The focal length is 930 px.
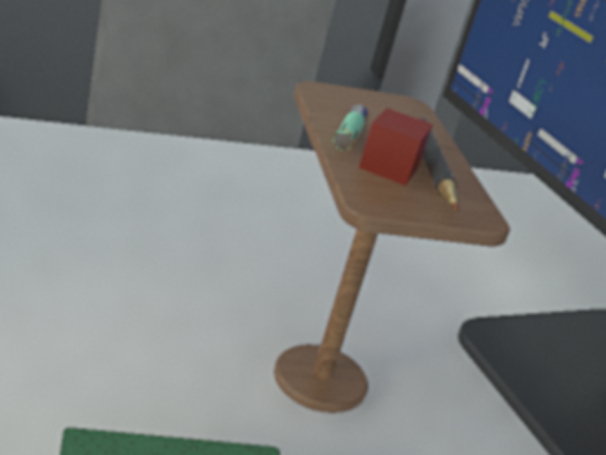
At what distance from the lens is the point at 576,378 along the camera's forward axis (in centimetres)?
63.8

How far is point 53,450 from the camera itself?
48.3cm

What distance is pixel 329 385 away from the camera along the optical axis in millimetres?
571

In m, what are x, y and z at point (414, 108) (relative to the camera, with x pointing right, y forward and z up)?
(0.068, 0.563, 0.072)

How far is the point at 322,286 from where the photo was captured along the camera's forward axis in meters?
0.680

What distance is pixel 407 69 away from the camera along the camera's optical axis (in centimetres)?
234.3

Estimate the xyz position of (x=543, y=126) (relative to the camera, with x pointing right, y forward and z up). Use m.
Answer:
(0.179, 0.692, 0.075)

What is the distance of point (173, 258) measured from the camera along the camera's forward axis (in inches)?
26.24

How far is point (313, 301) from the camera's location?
0.661 meters

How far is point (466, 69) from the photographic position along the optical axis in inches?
30.51
